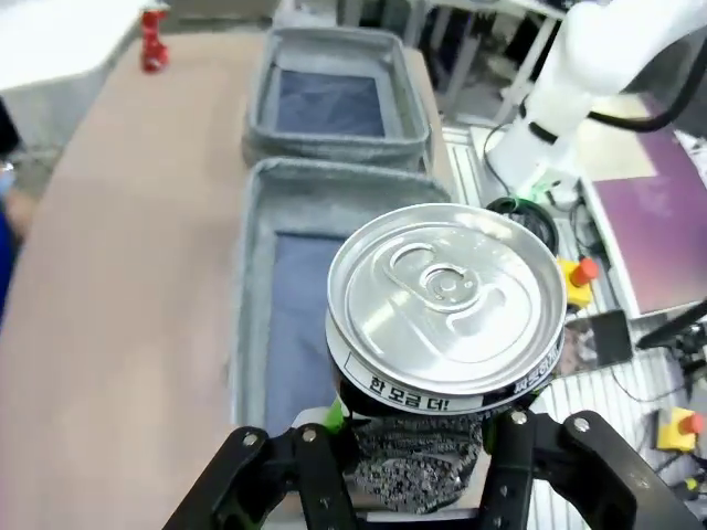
If I'm looking through this camera, how far away is the black can at (447, 305)?
4.0 inches

Tell me if point (432, 373) is beyond 1 inch from the camera.
yes

How far does the black can at (447, 305) sit from point (583, 406)?
24.3 inches

How far is point (150, 177) from where the picture was taken?
18.9 inches

Tell me how far into the scene point (681, 404) sits, measured from the camera.
22.4 inches

How do point (324, 509) and point (231, 113) compare, which is closer to the camera?
point (324, 509)

Say the depth of point (143, 209).
17.9 inches

